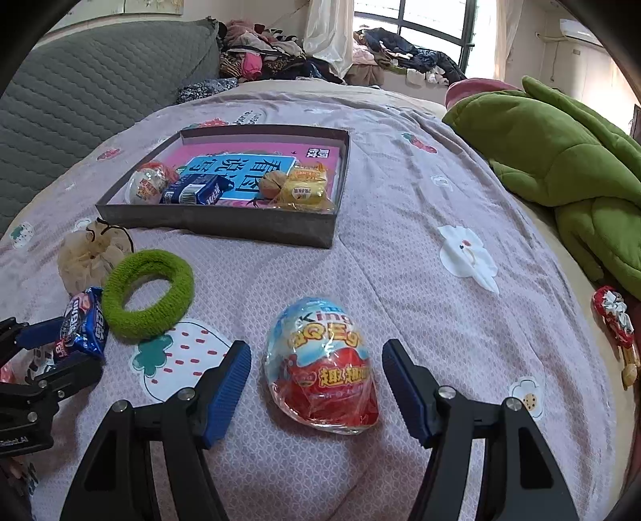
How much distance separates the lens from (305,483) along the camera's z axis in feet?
0.298

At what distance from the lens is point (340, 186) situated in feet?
0.767

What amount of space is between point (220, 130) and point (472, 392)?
1.543ft

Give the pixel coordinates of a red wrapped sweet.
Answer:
(613, 316)

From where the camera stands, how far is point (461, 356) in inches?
5.49

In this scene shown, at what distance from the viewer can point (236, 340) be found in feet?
0.378

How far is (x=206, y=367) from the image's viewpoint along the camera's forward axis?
0.127 meters

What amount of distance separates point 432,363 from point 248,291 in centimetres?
13.4

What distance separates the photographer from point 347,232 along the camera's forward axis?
0.221 meters

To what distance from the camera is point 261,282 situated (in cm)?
17.8

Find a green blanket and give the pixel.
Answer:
(561, 160)

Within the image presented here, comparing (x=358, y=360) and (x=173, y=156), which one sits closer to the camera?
(x=358, y=360)

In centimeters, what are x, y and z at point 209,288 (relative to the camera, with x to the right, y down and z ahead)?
(-8.1, 0.6, 17.0)

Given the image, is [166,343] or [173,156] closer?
[166,343]

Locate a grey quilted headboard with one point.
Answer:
[80, 92]

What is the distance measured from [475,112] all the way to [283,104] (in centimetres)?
50.0

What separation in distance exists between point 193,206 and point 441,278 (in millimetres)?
225

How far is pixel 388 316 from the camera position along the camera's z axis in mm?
163

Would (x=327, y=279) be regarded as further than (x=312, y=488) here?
Yes

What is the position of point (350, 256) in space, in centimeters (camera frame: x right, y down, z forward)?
(2.7, -1.9, 20.0)

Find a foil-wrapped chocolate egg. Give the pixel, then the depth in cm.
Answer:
(324, 364), 9.8 cm
